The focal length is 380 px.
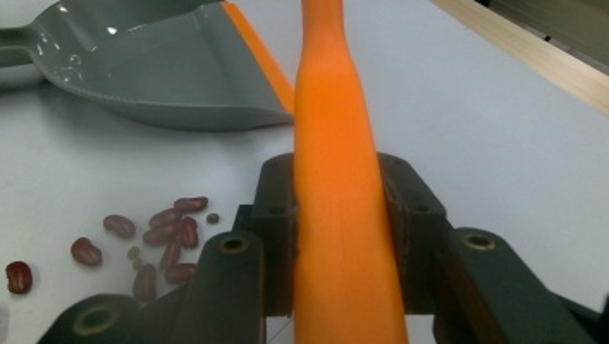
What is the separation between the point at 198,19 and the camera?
1.031ft

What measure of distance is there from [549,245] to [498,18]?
320 mm

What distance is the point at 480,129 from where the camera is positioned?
0.797ft

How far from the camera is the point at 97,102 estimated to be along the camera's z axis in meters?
0.195

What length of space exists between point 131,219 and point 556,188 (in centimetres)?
22.7

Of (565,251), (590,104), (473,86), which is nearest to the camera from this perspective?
(565,251)

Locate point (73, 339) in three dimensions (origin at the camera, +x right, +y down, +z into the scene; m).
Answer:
(-0.032, 0.023, 0.052)

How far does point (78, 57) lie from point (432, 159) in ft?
0.772

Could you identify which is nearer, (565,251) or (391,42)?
(565,251)

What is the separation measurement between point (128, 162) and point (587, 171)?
26.4cm

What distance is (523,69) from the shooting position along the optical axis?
299 mm

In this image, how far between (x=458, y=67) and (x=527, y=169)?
11.1 cm

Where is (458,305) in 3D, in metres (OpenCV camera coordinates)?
(0.027, 0.023, 0.065)

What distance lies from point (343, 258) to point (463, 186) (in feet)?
0.505

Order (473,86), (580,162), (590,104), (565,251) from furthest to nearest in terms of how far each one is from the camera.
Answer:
(590,104) → (473,86) → (580,162) → (565,251)

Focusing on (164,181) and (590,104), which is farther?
(590,104)

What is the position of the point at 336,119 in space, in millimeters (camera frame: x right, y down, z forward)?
(8, -13, 90)

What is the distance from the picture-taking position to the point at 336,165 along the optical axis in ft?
0.283

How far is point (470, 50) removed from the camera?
0.314m

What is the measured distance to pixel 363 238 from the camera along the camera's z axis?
3.08 inches

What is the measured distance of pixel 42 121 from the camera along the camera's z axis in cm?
21.9

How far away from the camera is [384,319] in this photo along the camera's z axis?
0.069m

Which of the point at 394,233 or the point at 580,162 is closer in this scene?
the point at 394,233
